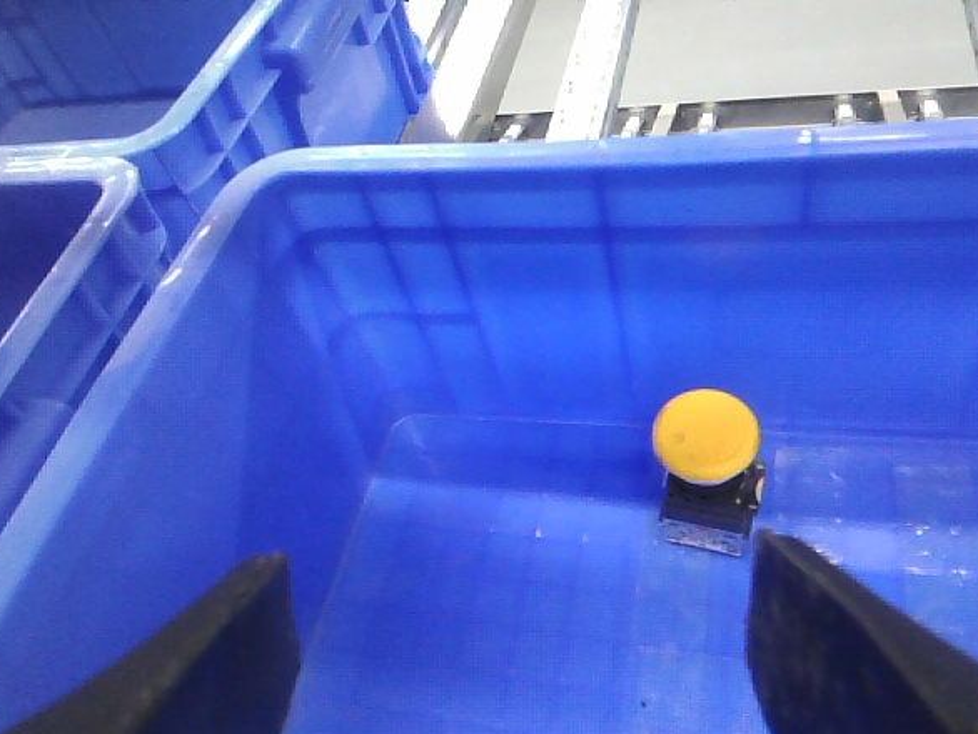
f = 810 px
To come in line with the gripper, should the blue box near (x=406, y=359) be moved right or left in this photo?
Right
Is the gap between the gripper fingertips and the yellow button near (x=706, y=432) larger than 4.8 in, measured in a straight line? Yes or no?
Yes
